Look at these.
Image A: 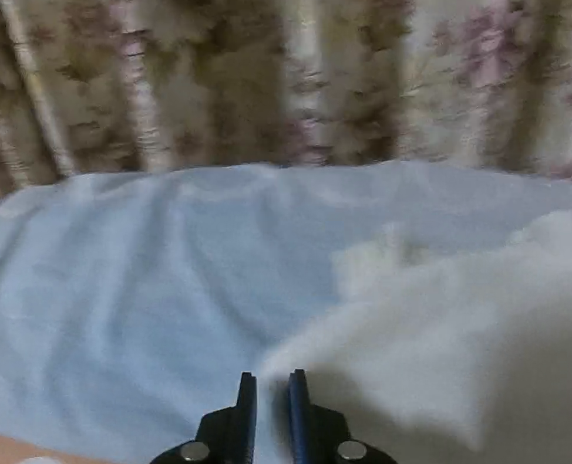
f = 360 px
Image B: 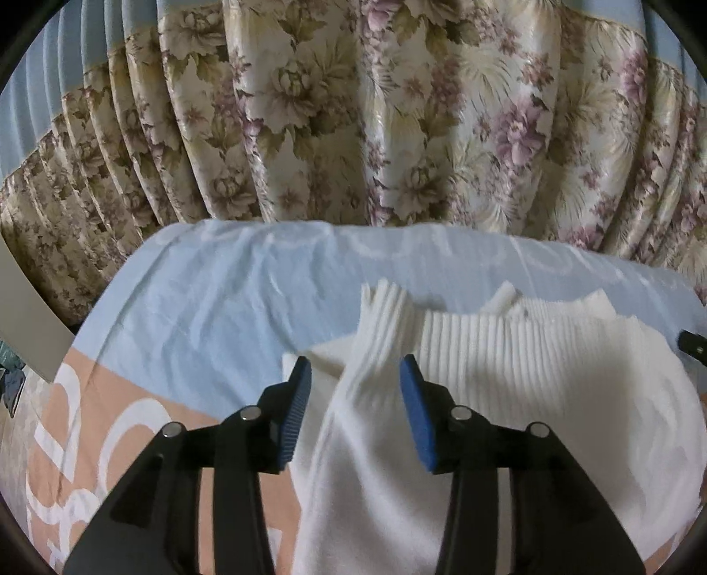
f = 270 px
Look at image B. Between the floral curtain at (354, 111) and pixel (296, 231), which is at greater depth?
the floral curtain at (354, 111)
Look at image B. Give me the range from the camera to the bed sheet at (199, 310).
23.1 cm
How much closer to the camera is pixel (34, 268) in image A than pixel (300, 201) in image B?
26.8 cm
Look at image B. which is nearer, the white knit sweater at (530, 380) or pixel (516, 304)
the white knit sweater at (530, 380)
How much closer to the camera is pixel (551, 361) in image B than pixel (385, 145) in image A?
40.0 cm
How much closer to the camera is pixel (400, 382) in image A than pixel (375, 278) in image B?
12.1 cm
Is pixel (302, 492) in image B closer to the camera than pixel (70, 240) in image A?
yep
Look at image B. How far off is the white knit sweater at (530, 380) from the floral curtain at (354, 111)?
49.9 cm
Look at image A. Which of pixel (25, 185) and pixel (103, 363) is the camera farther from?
pixel (25, 185)
